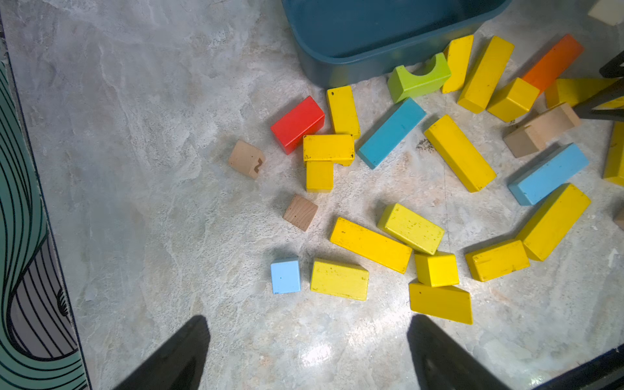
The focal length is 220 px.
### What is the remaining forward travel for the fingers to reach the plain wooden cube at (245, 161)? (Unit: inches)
6.6 in

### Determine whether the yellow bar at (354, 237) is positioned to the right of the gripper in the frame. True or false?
true

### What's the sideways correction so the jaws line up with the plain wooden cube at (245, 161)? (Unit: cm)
6.9 cm to the left

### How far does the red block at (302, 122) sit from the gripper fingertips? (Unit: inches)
7.8 in

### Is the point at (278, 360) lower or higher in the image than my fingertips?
lower

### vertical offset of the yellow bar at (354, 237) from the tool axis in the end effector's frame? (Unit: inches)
2.4 in down

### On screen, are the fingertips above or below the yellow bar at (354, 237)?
below

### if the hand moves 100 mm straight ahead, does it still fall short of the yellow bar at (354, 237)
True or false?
true

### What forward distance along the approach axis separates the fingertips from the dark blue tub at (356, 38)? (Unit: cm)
27.6 cm

